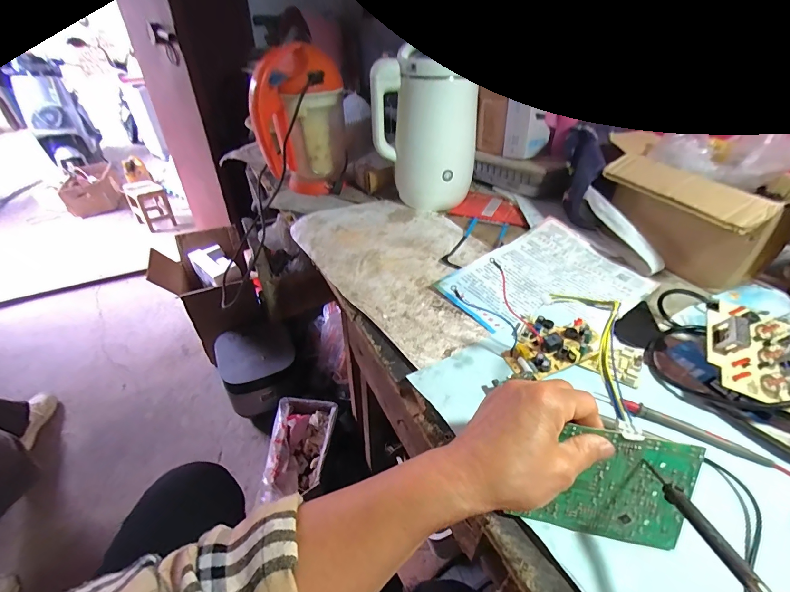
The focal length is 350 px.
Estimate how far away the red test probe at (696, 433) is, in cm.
34.5
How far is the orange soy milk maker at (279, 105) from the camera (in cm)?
80.4
